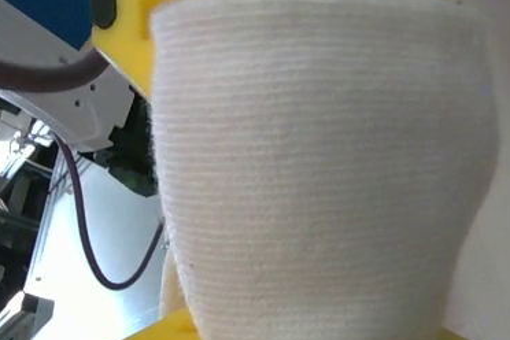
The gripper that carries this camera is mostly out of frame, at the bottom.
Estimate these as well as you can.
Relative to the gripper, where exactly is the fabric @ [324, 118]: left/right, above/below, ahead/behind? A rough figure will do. For the jaws to reach the fabric @ [324, 118], they need to travel 0 centimeters to the right, 5 centimeters up and 2 centimeters back.
